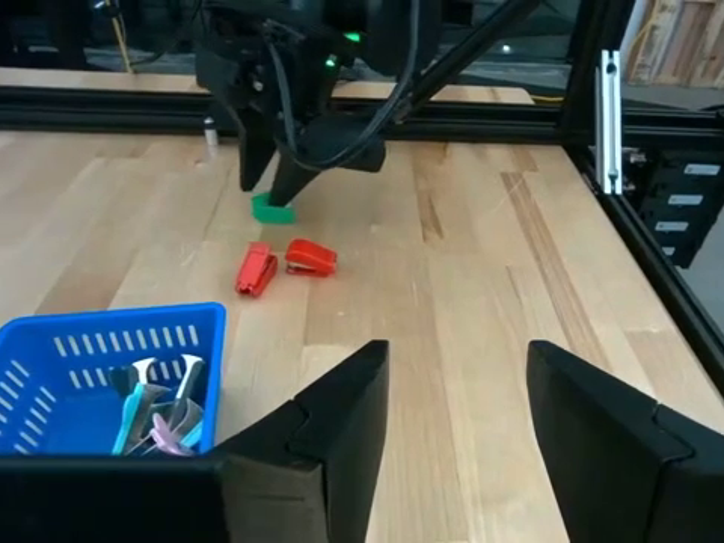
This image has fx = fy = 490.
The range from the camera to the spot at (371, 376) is 8.4cm.
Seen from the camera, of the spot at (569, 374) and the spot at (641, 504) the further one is the spot at (569, 374).
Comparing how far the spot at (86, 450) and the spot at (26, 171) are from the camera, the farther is the spot at (26, 171).
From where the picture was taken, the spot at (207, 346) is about 30.0cm away.
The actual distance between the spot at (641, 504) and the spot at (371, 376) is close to 4.4cm.
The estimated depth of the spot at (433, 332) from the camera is 35.4cm.
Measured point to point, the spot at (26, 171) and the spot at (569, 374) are 57.2cm apart.
